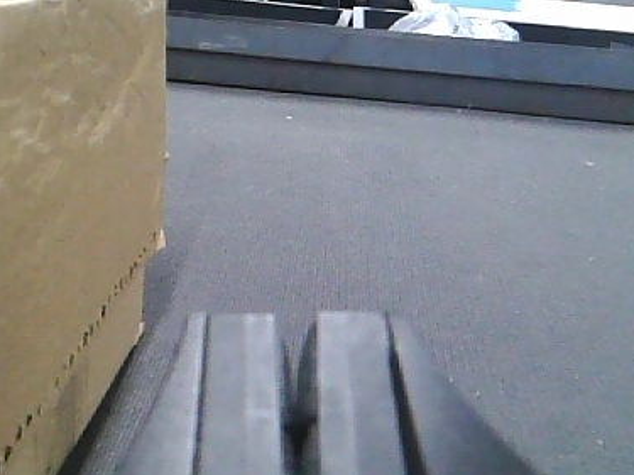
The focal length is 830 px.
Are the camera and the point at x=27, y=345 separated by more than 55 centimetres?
no
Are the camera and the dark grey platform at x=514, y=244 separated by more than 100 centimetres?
no
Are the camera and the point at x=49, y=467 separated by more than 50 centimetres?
no
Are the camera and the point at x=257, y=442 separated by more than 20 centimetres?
no
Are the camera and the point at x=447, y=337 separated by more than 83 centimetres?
no
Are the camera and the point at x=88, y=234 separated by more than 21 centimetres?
yes
